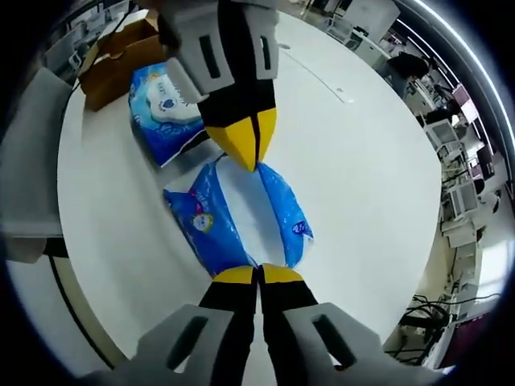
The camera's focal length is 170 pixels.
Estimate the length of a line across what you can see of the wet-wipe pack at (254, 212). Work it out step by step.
Physical size ≈ 9.9 cm
Edge pixels: (192, 248), (292, 191)
Size in the image = √((292 − 192)² + (248 − 191)²) = 115 px
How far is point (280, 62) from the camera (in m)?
0.308
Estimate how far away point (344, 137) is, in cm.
25.9
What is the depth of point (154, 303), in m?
0.122
